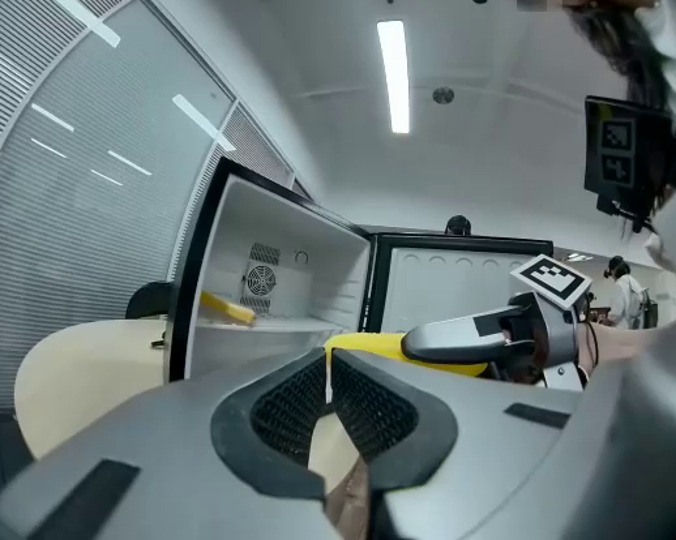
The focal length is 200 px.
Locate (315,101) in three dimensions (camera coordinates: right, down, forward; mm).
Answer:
(-270, -2169, 1992)

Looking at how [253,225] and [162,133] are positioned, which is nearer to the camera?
[253,225]

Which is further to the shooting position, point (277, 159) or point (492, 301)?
point (277, 159)

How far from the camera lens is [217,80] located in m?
0.90

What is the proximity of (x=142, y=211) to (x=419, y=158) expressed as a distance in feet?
10.85

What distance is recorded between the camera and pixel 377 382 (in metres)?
0.08

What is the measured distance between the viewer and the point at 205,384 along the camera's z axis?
0.212 feet

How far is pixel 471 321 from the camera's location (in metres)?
0.14

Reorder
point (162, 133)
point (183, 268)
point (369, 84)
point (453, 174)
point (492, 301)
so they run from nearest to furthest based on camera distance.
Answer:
point (183, 268), point (492, 301), point (162, 133), point (369, 84), point (453, 174)

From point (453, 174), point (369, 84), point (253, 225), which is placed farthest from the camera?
point (453, 174)

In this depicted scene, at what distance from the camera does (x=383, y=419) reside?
7.3 centimetres

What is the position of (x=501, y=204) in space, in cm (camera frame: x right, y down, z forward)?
(230.8, -85.9, 223.5)

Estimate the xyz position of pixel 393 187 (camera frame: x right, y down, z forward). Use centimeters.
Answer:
(84.6, -122.9, 274.7)

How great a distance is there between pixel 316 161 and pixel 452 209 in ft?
6.79

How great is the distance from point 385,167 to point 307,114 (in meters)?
1.42

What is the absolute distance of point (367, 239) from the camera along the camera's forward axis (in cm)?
50.6

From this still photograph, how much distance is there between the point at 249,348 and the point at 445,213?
2.83 m

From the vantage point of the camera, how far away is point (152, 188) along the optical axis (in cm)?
76.8

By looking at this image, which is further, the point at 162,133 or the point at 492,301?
the point at 162,133

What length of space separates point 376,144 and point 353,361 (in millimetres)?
3298

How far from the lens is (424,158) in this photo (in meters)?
2.61

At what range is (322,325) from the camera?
1.632 ft

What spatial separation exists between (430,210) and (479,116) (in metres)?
1.45
